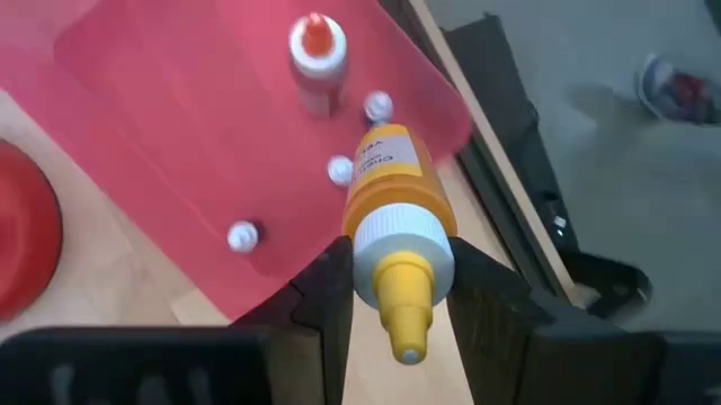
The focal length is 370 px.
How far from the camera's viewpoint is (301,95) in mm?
254

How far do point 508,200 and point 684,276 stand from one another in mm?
1375

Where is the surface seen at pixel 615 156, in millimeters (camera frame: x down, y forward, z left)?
(-155, 1199, -852)

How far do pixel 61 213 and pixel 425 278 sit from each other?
0.29 meters

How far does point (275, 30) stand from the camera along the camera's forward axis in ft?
0.90

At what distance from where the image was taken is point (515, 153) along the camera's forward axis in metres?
0.65

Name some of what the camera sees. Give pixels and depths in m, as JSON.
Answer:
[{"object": "pink translucent square tray", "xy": [169, 102], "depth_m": 0.269}, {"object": "orange yellow-tipped bottle", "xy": [393, 214], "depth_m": 0.096}]

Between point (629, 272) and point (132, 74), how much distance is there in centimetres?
40.0

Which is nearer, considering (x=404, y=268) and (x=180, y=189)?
(x=404, y=268)

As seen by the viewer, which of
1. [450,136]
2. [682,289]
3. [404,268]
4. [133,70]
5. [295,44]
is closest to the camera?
[404,268]

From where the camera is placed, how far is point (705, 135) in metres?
1.22

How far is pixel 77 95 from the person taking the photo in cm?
26.2

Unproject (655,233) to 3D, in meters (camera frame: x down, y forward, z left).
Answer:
(0.100, 1.207, -0.990)

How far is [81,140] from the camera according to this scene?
21.8cm

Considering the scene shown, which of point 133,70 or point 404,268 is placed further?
point 133,70

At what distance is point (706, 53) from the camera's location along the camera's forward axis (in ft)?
3.98

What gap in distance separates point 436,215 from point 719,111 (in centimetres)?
145.8

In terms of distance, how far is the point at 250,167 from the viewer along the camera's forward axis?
274mm
